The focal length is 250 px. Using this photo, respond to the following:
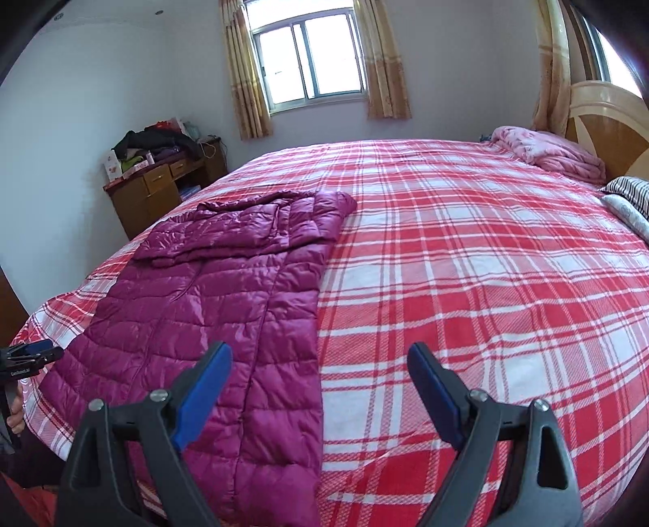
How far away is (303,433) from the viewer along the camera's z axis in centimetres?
14.9

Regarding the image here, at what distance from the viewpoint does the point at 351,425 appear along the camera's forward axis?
0.157 m

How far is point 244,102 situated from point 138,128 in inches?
41.25

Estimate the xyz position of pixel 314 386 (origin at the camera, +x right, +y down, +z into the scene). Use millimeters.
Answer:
(-3, 82, 179)

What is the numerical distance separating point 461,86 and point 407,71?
0.440 meters

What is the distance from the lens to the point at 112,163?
1354 mm

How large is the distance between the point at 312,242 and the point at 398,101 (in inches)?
71.54

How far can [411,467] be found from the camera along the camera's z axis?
4.79 inches

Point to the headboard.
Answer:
[608,117]

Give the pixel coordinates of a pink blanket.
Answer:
[555,153]

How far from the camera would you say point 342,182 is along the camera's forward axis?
60.6 cm

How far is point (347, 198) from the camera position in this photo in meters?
0.429

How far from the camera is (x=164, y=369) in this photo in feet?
0.691

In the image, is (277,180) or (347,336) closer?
(347,336)

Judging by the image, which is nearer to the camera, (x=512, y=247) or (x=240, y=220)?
(x=512, y=247)

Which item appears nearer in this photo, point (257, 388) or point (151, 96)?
point (257, 388)

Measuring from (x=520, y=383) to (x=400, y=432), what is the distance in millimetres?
102

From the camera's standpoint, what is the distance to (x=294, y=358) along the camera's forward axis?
20.0 cm

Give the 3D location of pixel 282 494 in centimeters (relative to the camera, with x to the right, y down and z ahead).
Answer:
(-2.1, 12.9, 10.9)
